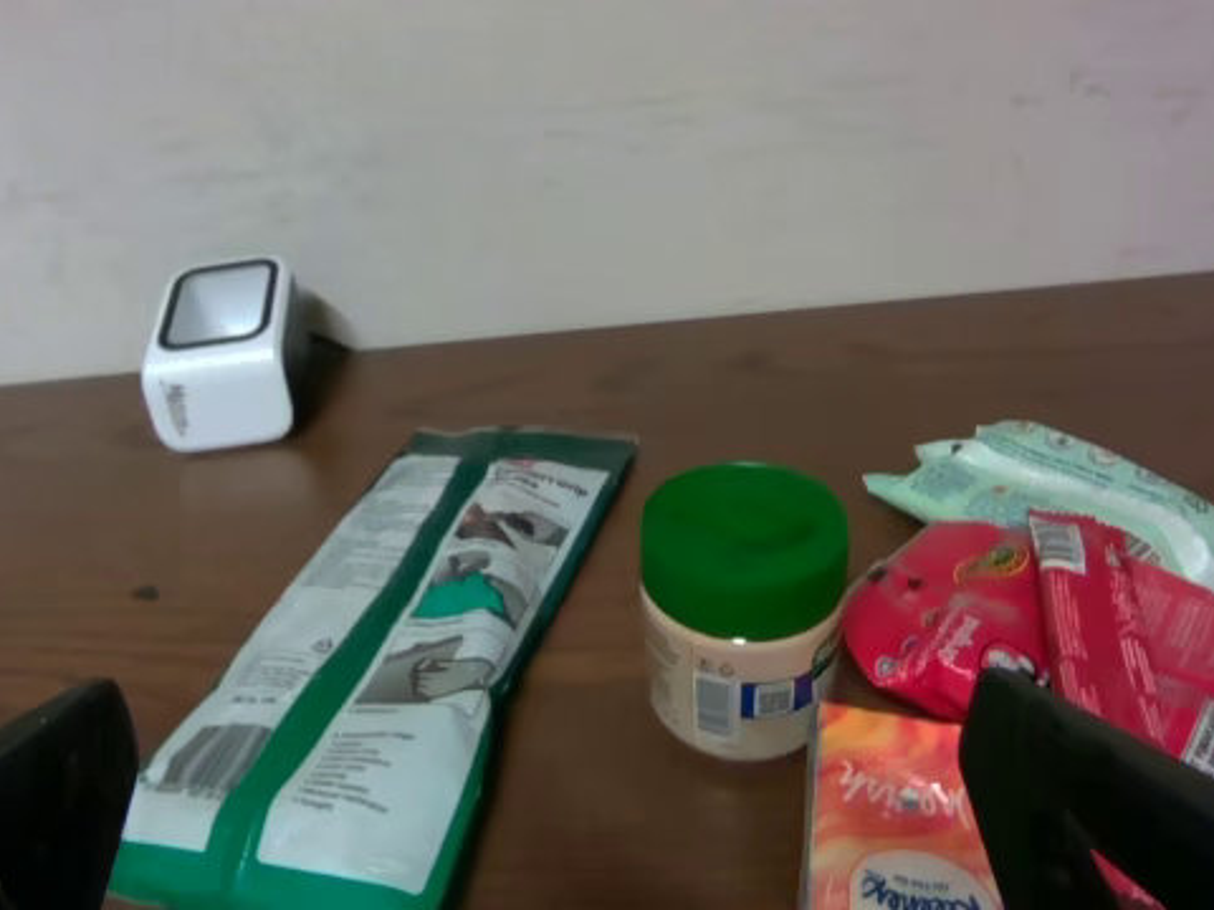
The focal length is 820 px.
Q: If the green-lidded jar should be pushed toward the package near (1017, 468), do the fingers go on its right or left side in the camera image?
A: left
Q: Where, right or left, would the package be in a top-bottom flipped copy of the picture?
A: right
